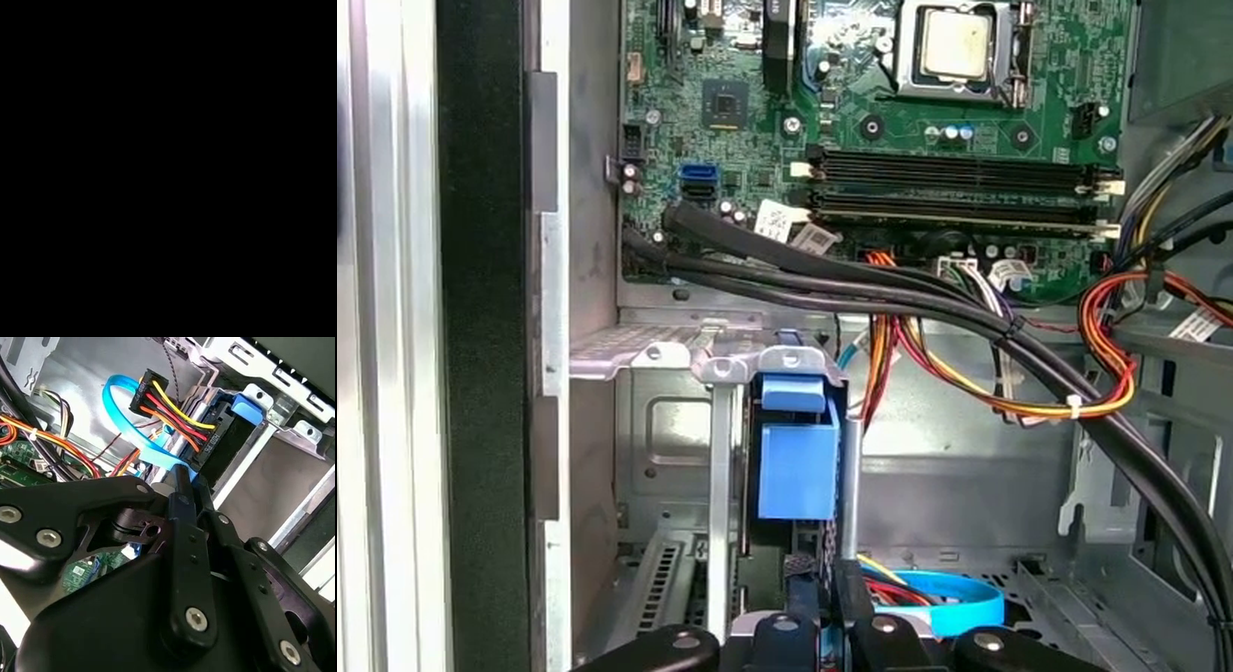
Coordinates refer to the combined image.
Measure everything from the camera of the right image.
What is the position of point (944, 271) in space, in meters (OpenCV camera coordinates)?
(0.074, -0.030, 0.277)

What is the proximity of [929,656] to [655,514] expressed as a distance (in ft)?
0.804

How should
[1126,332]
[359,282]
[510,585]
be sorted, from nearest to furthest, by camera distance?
[510,585], [1126,332], [359,282]

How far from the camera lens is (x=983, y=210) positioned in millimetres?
287

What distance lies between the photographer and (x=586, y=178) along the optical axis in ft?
0.796

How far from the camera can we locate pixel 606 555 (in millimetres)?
278

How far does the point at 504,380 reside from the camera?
139mm

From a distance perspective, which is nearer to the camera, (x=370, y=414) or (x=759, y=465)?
(x=759, y=465)

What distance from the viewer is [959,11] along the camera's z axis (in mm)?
282

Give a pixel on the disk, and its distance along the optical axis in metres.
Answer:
(798, 456), 0.161 metres

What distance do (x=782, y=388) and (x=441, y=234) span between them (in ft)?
0.290

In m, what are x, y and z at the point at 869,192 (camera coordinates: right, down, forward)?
(0.040, -0.068, 0.284)

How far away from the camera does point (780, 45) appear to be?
0.726 ft

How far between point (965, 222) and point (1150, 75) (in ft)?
0.398

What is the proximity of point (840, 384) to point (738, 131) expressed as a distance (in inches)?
6.68

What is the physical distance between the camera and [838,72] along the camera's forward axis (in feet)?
0.940

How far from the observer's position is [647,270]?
0.290 m

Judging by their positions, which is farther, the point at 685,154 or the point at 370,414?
the point at 370,414
